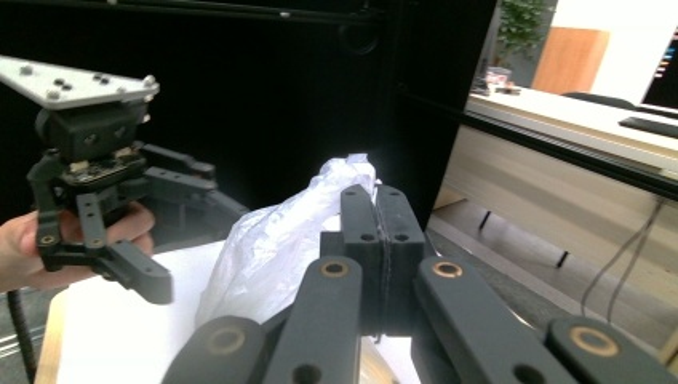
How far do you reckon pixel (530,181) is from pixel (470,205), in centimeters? ~86.7 cm
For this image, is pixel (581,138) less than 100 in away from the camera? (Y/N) Y
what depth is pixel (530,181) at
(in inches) It's about 61.2 in away.
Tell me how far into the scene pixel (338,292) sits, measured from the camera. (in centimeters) 6.2 cm, roughly.
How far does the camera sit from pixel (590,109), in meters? It's 1.631 m away.
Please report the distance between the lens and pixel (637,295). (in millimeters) I'd say 1316 mm.
